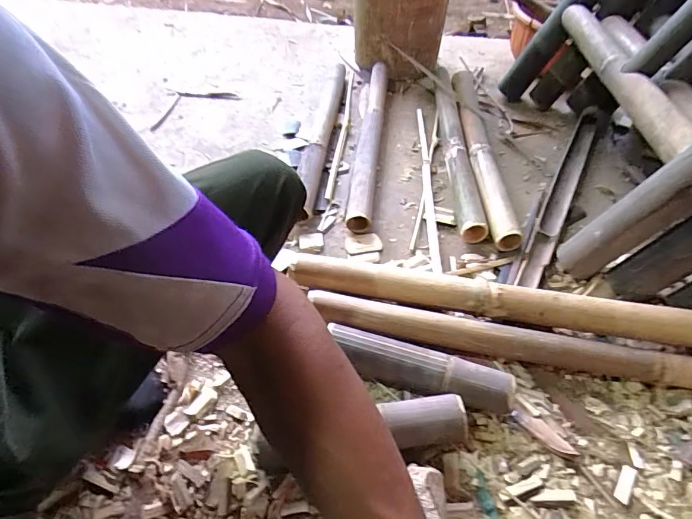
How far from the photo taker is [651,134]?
2.114ft

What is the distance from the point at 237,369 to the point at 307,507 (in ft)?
1.050

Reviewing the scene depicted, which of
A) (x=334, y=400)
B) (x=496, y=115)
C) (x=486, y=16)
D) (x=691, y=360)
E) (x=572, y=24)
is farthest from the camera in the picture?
(x=486, y=16)

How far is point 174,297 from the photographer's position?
0.211 m

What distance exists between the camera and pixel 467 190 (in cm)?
82.9

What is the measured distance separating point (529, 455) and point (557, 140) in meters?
0.743

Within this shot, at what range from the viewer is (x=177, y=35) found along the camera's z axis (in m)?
1.397

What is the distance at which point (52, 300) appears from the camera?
197mm

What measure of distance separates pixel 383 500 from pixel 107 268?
7.82 inches

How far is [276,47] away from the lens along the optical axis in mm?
1379

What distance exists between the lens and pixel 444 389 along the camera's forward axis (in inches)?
21.83

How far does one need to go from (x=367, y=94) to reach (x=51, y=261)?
1.072m

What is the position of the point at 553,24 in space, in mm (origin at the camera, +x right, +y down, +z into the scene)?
(495, -560, 981)

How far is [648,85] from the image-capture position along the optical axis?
0.670 meters

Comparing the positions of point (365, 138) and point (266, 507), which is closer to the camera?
point (266, 507)

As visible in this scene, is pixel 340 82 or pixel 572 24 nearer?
pixel 572 24

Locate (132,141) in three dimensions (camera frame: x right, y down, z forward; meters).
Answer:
(-0.098, -0.055, 0.194)

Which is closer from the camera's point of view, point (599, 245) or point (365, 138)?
point (599, 245)

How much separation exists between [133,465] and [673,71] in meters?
1.041

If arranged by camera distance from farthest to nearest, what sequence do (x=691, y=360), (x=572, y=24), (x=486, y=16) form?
(x=486, y=16) > (x=572, y=24) > (x=691, y=360)

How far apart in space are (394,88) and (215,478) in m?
1.053

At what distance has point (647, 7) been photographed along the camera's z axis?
2.875 feet

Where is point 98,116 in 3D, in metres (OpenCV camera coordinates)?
(-0.111, -0.065, 0.189)
